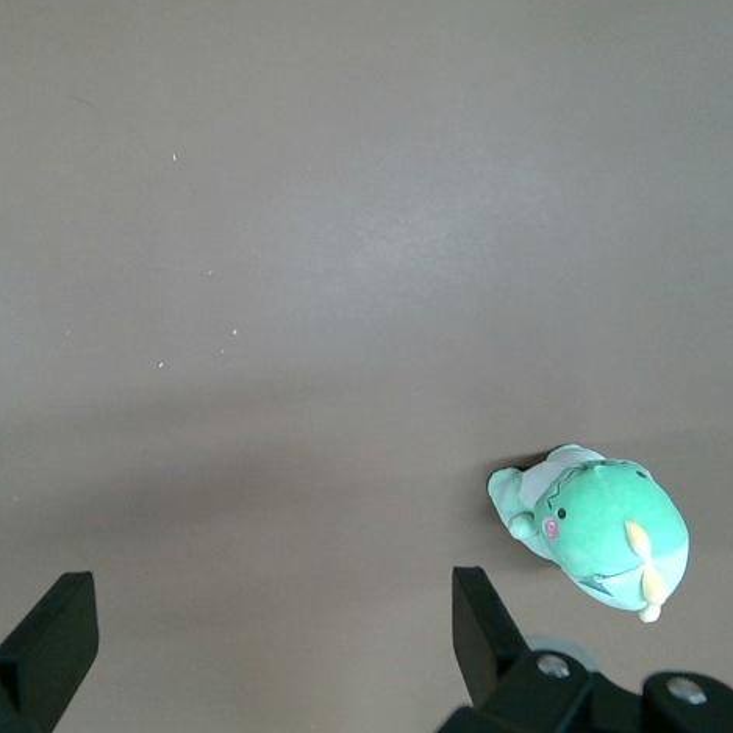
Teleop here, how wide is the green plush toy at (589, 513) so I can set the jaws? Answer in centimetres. 9.7
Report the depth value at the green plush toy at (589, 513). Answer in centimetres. 44.2
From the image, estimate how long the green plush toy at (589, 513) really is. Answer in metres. 0.148
